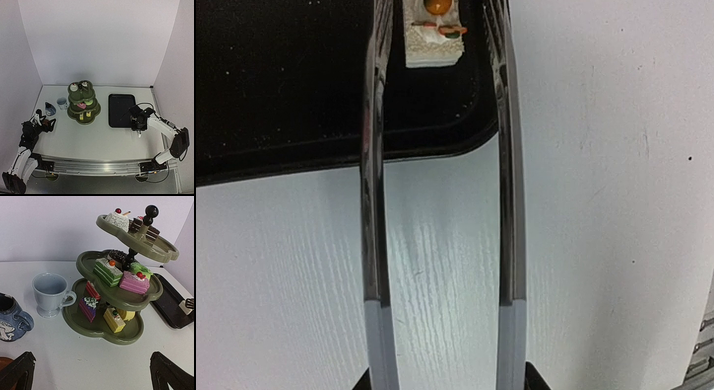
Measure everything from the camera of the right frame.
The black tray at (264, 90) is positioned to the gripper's left.
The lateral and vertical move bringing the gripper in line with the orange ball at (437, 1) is one centimetre to the left and eleven centimetres up.
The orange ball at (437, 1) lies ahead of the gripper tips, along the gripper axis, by ten centimetres.
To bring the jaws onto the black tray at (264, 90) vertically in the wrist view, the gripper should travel seven centimetres up.
